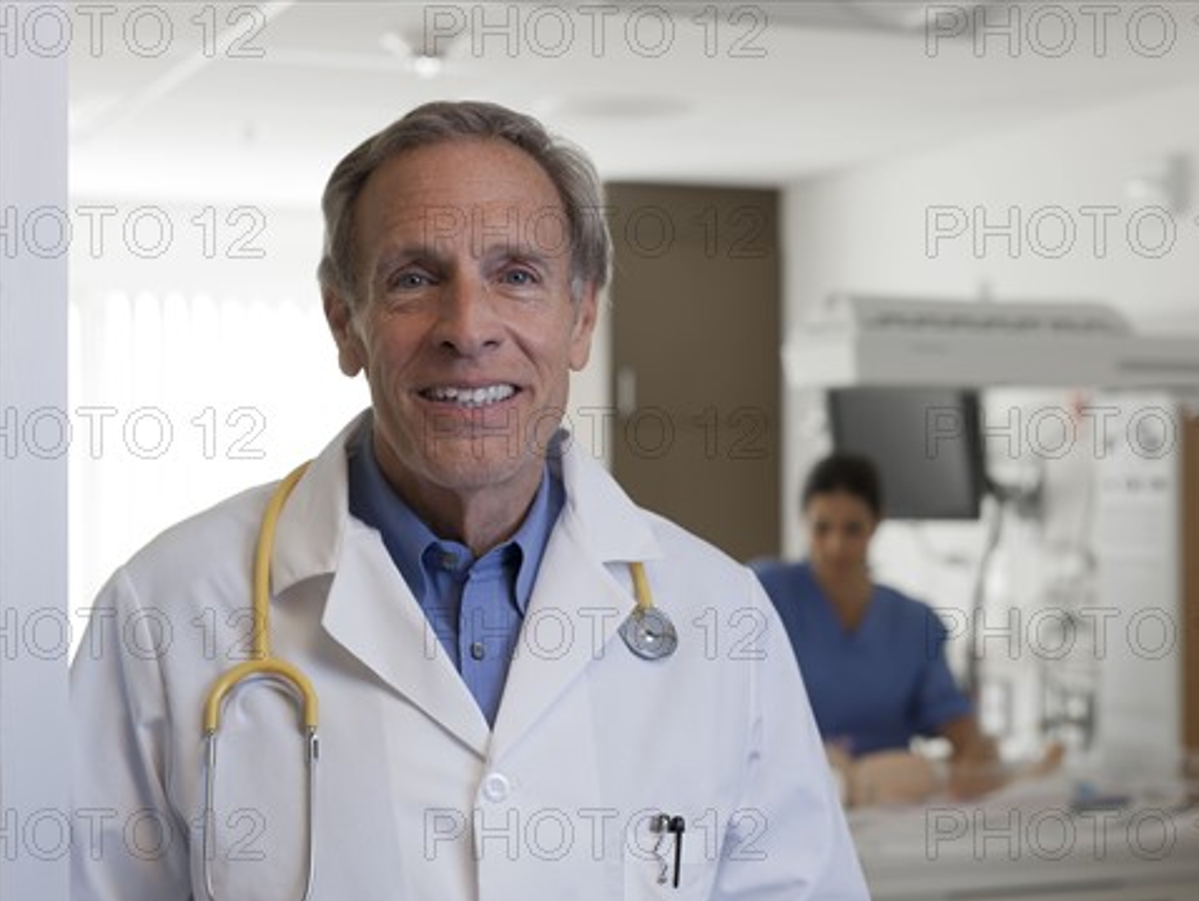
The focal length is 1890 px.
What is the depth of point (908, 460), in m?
2.854
